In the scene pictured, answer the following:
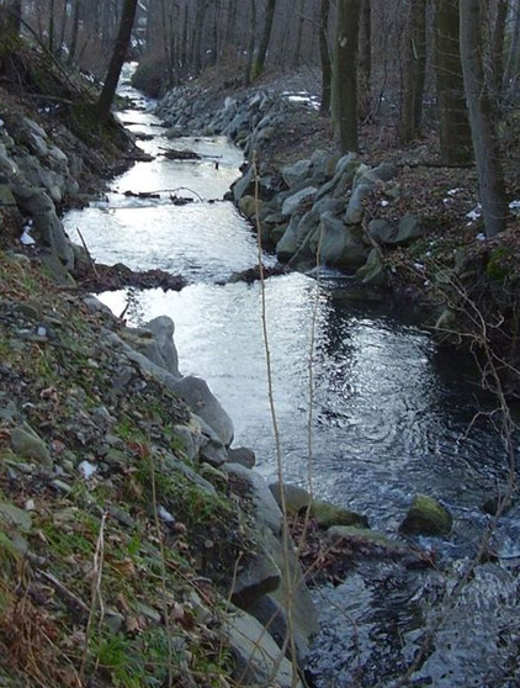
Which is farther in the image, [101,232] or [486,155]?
[101,232]

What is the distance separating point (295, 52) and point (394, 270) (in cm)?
2442

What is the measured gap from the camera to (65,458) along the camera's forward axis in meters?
4.09

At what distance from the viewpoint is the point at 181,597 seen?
3.68m

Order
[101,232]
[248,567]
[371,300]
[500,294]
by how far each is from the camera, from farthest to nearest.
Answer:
[101,232]
[371,300]
[500,294]
[248,567]

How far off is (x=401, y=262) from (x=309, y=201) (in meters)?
4.22

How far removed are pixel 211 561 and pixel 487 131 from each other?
7.65 meters

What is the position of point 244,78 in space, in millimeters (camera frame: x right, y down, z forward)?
(-623, -10599, 33005)

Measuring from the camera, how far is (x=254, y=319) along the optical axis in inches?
399

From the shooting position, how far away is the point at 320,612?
514 centimetres

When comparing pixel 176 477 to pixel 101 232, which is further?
pixel 101 232

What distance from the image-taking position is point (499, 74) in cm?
1335

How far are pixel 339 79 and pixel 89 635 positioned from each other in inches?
556

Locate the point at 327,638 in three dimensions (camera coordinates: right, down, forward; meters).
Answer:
(0.39, 1.67, 4.91)

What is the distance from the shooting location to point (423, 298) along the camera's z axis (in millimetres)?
10973

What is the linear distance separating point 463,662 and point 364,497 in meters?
1.85

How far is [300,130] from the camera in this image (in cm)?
2151

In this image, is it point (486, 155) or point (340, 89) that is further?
point (340, 89)

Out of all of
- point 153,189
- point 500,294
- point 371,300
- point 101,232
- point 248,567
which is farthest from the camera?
point 153,189

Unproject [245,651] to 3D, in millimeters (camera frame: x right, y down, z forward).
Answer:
(-56, 1263, 3567)

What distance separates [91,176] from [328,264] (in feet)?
20.9

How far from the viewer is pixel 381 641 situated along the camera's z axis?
4.92 metres

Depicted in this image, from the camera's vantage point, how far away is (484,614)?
204 inches
